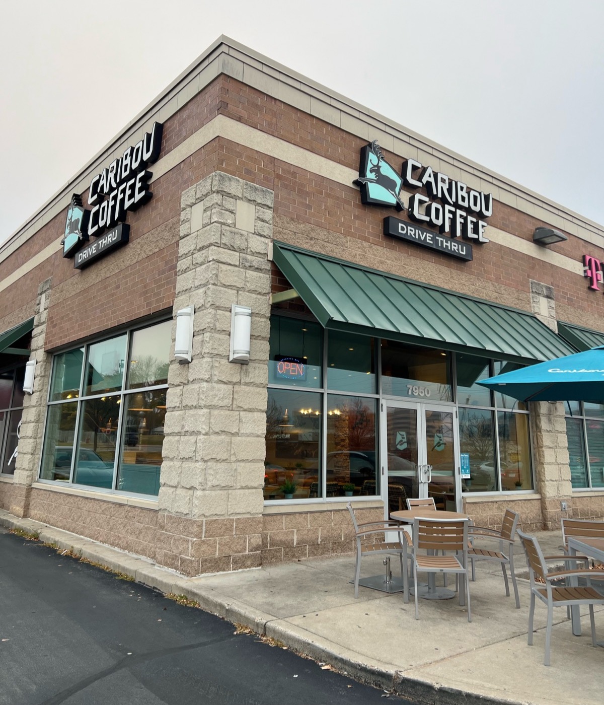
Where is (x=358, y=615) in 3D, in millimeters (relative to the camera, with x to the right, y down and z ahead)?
(552, 2588, 5285)

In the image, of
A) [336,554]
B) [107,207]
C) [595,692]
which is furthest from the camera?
[107,207]

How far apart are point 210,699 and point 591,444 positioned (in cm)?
1192

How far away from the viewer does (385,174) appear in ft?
32.2

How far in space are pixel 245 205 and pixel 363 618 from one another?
5.68 meters

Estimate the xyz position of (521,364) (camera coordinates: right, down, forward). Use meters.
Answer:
(4.38, 0.24, 10.73)

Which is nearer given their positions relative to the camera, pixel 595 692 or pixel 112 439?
pixel 595 692

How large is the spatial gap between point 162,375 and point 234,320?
6.06ft

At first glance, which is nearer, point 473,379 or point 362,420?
point 362,420

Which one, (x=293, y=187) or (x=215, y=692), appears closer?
(x=215, y=692)

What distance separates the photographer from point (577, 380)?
6.14 m

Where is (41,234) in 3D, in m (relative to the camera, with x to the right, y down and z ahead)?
(-6.68, -3.01, 13.77)

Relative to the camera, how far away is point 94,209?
10.8 metres

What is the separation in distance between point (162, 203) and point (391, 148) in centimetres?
442

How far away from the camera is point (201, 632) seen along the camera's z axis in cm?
507

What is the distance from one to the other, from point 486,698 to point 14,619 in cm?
460

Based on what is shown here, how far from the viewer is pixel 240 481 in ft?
23.7

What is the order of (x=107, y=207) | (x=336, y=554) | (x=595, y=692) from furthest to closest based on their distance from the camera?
(x=107, y=207), (x=336, y=554), (x=595, y=692)

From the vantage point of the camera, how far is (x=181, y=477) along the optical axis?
23.6 feet

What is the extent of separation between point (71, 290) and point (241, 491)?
6.75 metres

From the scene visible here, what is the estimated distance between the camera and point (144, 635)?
501cm

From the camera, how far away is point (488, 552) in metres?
6.26

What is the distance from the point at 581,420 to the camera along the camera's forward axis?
42.0ft
